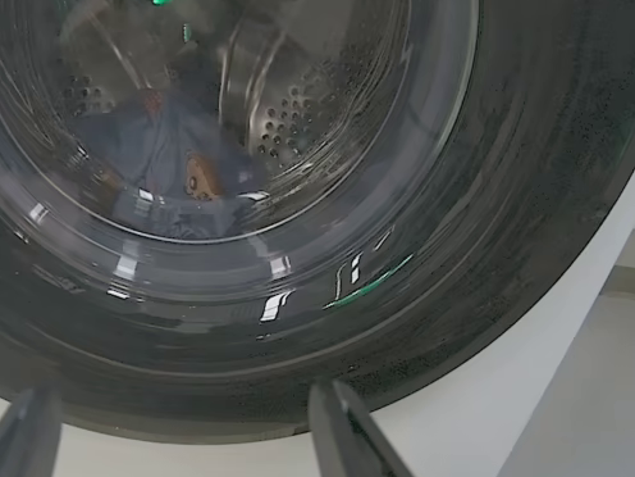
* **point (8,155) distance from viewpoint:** 36 cm.
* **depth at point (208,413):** 40 cm.
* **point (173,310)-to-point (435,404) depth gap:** 8 cm.
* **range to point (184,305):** 40 cm.
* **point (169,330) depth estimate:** 39 cm.
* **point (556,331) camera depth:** 46 cm.
